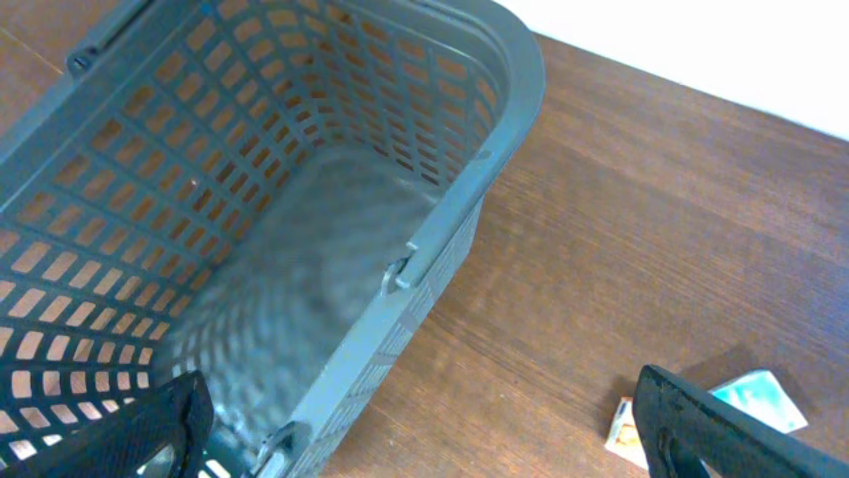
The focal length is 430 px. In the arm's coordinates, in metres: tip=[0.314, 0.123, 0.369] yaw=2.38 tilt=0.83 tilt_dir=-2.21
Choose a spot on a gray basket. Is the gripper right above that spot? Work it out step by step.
Gray basket: pixel (252, 165)
Where the gripper would land: (473, 403)
Gap right in the picture: about -0.227 m
Gap up in the picture: about 0.240 m
Picture right, in the arm's axes = (cos(yaw), sin(yaw)) = (cos(2.38), sin(2.38)) = (-0.724, 0.690)
Picture up, in the arm's axes = (-sin(yaw), cos(yaw)) = (-0.690, -0.724)
Move = gap right * picture right + gap up * picture up = -0.227 * (-0.724, 0.690) + 0.240 * (-0.690, -0.724) = (-0.001, -0.330) m
New position = tip + move = (0.314, 0.123) + (-0.001, -0.330) = (0.313, -0.207) m
Distance to move = sqrt((-0.001)^2 + (-0.330)^2) = 0.330 m
Lined up (within 0.02 m)? 0.330 >= 0.02, so no
